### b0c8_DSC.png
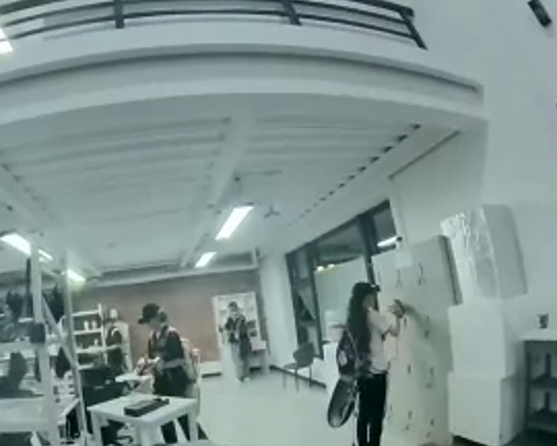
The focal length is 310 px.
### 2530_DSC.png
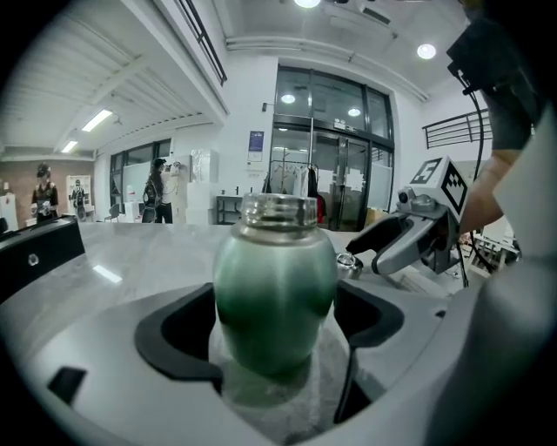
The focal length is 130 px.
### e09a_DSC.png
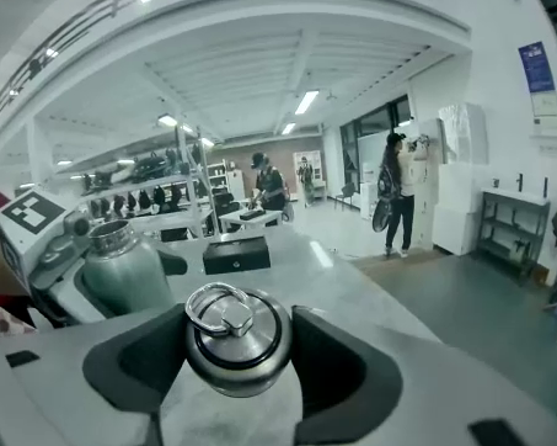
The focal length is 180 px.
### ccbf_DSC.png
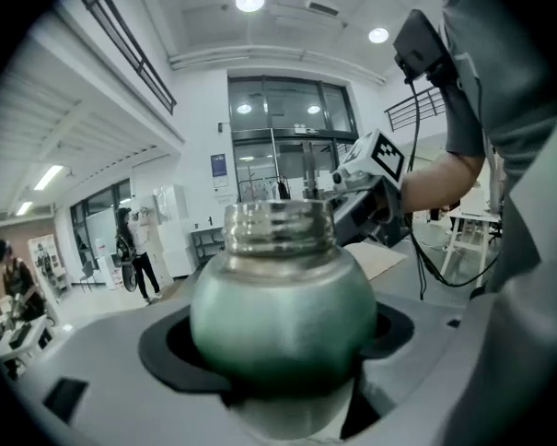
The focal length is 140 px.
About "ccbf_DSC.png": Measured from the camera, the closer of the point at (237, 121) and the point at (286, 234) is the point at (286, 234).
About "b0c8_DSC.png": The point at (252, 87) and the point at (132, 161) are 1.4 m apart.
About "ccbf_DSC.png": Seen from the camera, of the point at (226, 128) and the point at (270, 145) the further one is the point at (270, 145).
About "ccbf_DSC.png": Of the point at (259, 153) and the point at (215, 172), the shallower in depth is the point at (215, 172).
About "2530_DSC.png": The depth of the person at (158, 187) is 1.6 m.
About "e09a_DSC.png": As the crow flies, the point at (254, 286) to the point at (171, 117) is 3.3 m.
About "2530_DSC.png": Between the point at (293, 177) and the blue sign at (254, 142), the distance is 1.2 m.
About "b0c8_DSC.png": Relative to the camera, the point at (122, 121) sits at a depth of 1.7 m.
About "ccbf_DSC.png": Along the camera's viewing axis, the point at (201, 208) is 2.7 m out.
